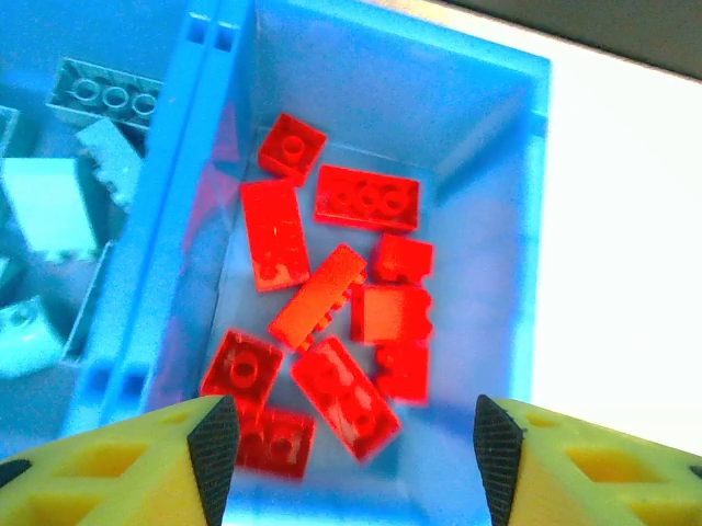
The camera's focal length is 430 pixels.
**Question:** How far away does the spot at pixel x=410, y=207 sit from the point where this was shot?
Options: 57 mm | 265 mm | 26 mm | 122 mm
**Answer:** 265 mm

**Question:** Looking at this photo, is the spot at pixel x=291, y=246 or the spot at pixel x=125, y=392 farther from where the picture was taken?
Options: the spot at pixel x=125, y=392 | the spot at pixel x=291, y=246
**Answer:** the spot at pixel x=291, y=246

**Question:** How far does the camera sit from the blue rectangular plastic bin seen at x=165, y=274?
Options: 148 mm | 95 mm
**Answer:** 148 mm

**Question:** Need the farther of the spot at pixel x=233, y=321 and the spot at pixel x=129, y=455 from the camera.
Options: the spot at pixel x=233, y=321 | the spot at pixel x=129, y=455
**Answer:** the spot at pixel x=233, y=321

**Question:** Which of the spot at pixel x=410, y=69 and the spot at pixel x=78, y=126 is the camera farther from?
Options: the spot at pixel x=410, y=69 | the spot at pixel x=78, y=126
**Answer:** the spot at pixel x=78, y=126

